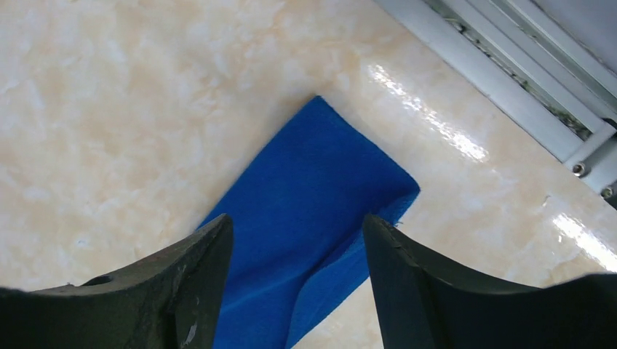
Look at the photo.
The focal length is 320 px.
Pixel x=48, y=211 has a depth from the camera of 28.2 cm.
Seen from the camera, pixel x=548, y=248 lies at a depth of 23.9 cm.
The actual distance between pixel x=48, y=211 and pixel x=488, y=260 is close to 38.2 cm.
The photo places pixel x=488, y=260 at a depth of 24.7 cm.
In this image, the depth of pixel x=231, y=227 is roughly 14.4 cm.
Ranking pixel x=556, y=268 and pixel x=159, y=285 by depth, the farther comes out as pixel x=556, y=268.
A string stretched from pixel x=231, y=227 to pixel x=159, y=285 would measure 7.1 cm.
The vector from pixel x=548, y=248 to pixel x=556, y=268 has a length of 1.9 cm.
